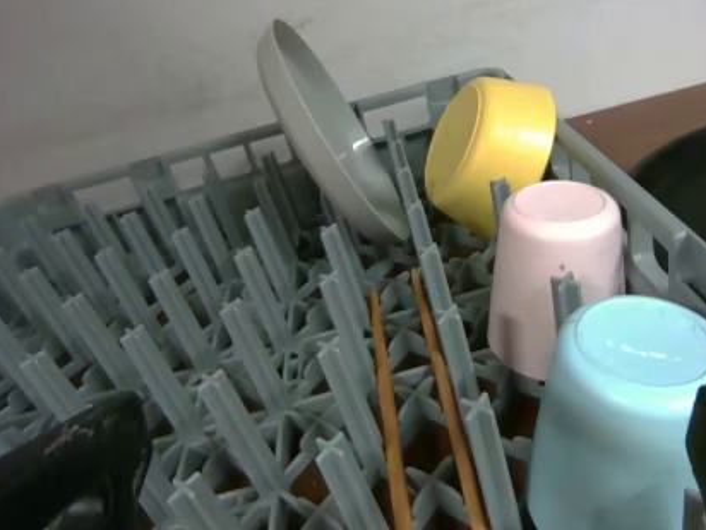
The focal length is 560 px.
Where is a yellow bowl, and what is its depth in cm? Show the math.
Position in the image: (496, 127)
Opposite edges: (456, 218), (524, 83)
Apparent size = √((524 - 456)² + (218 - 83)²) = 151 px
Actual size ≈ 10.3 cm
Distance from the camera = focal length · actual size / apparent size = 560 · 10.3 / 151 = 38.2 cm
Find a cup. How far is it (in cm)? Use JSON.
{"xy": [640, 350], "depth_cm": 18.1}
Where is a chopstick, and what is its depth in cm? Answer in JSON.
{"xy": [389, 412], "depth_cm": 29.1}
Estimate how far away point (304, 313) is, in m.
0.402
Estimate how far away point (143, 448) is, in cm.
9.5
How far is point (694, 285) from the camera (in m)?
0.236
